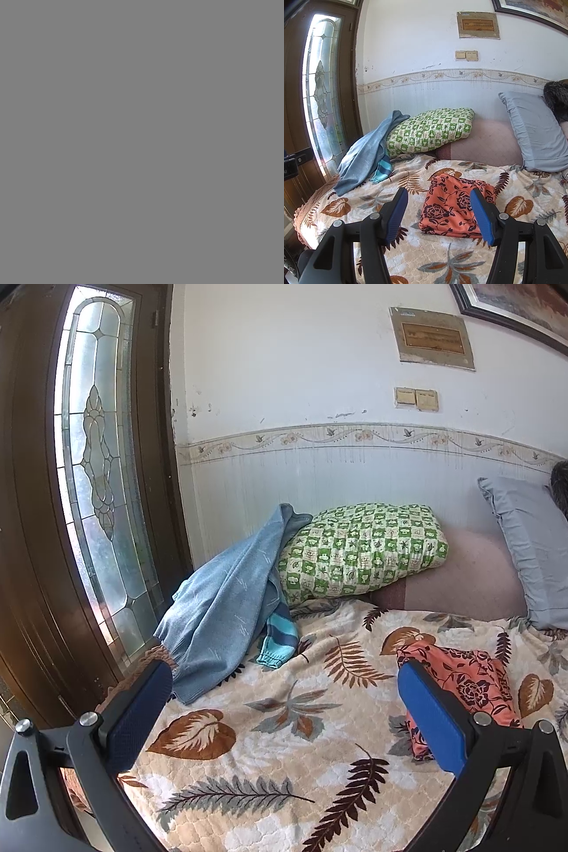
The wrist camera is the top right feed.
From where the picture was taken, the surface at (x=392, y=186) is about 0.583 m away.
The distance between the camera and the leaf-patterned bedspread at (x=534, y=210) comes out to 0.343 m.
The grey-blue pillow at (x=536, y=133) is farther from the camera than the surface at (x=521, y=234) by 0.489 m.
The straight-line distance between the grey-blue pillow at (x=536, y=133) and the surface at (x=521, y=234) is 0.729 m.
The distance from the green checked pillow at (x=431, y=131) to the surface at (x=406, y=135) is 0.148 m.
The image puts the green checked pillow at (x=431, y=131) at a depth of 0.738 m.
